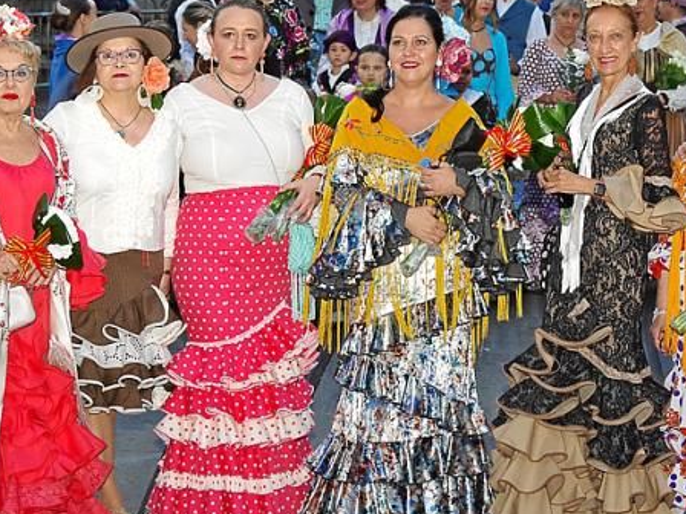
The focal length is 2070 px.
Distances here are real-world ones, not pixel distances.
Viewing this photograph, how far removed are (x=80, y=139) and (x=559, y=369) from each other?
6.20 feet

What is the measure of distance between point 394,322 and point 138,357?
95 centimetres

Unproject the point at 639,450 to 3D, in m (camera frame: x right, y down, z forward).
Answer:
(1.05, 0.69, 7.31)

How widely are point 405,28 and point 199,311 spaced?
1.23 meters

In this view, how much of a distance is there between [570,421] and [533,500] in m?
0.33

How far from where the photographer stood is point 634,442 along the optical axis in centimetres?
731

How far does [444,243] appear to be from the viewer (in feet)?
23.7

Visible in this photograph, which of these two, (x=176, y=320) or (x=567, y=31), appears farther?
(x=567, y=31)

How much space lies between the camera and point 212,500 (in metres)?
7.39

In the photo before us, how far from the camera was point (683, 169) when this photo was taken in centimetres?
725

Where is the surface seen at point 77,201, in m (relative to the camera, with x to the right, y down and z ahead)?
(-0.94, -0.20, 7.40)

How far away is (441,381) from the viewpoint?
285 inches

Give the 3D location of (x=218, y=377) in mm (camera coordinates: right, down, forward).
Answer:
(-434, 420, 7303)

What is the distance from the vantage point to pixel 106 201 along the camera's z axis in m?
7.41

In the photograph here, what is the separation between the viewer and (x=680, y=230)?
23.7 feet

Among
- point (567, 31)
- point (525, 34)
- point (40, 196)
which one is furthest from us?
point (525, 34)

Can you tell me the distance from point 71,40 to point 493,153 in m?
2.93

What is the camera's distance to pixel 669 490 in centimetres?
732

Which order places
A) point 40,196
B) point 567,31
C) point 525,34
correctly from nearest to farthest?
point 40,196 → point 567,31 → point 525,34

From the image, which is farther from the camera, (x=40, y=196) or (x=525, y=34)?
(x=525, y=34)

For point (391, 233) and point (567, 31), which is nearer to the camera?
point (391, 233)

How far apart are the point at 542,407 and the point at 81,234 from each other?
1.75 metres

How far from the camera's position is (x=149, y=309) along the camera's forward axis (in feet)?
24.6
